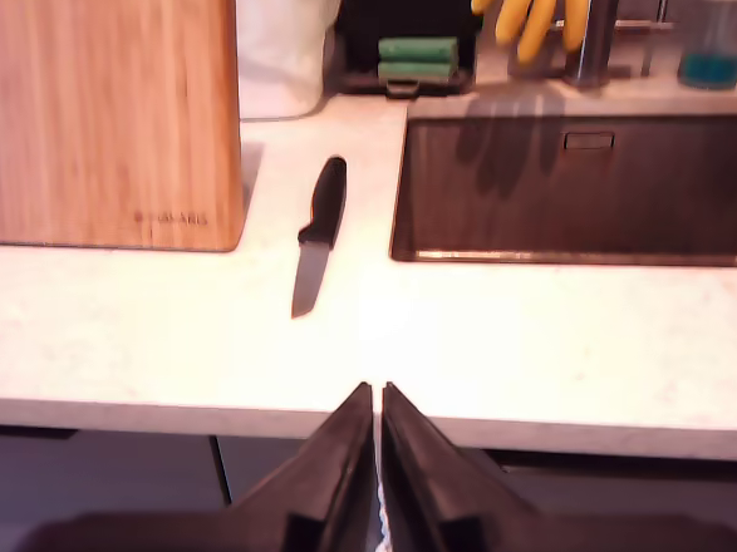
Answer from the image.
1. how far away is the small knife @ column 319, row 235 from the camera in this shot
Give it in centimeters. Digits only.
36.9
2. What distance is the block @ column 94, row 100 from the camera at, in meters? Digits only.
0.357
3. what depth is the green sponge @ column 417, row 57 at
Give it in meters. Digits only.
0.680
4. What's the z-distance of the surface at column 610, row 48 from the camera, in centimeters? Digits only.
73.9
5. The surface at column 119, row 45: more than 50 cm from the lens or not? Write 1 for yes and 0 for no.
0
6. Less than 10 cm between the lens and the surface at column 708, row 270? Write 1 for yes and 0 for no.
0
